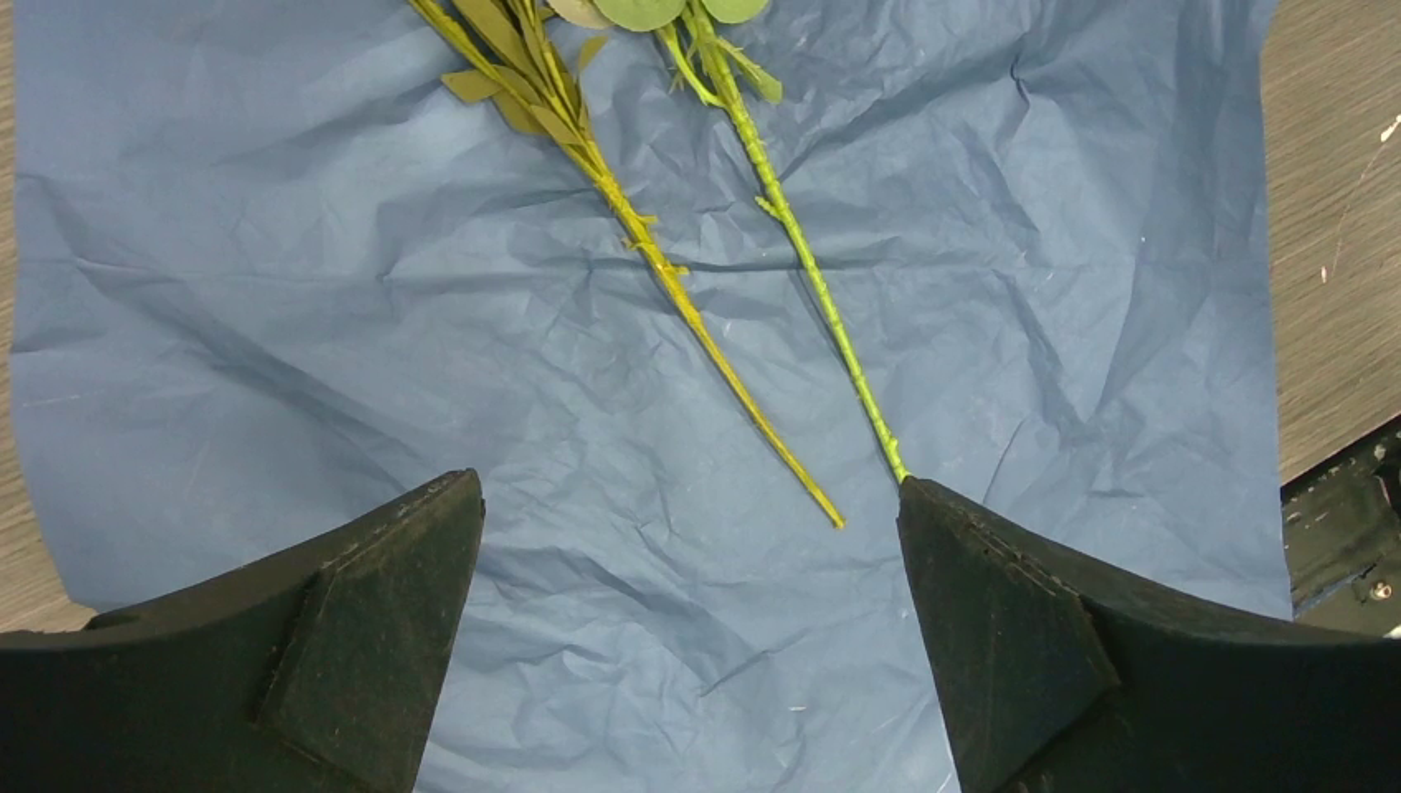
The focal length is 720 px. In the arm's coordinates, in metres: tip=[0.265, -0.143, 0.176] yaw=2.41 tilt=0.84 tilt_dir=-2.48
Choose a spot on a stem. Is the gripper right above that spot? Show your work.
Stem: pixel (717, 65)
Where the gripper would land: (618, 425)
Error right in the image ≈ 0.038 m
Error up in the image ≈ 0.145 m
Image right, in the arm's axes = (cos(yaw), sin(yaw)) = (cos(2.41), sin(2.41)) = (-0.744, 0.668)
Image up, in the arm's axes = (-sin(yaw), cos(yaw)) = (-0.668, -0.744)
Move = error right × image right + error up × image up = 0.038 × (-0.744, 0.668) + 0.145 × (-0.668, -0.744) = (-0.125, -0.082) m
New position = tip + move = (0.265, -0.143) + (-0.125, -0.082) = (0.140, -0.225) m
Length of the move = √((-0.125)² + (-0.082)²) = 0.149 m
Lined up (within 0.02 m)? 0.149 ≥ 0.02, so no
